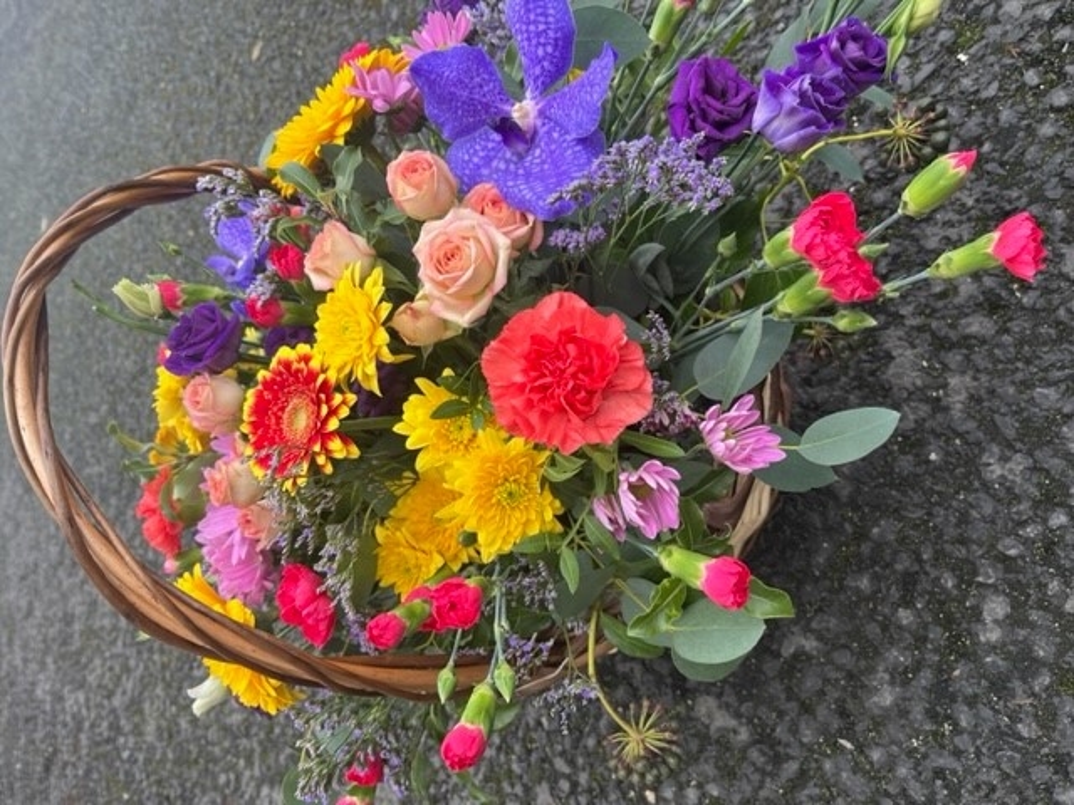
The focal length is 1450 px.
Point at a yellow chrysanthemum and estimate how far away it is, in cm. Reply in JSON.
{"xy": [234, 671], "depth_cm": 74.3}
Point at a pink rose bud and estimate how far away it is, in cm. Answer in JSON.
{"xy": [997, 252], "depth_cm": 60.8}
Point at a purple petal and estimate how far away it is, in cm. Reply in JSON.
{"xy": [526, 168], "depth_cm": 68.1}
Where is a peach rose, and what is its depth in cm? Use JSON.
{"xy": [462, 265], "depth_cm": 62.0}
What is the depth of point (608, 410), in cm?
61.7
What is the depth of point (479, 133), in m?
0.69
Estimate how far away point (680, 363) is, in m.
0.72
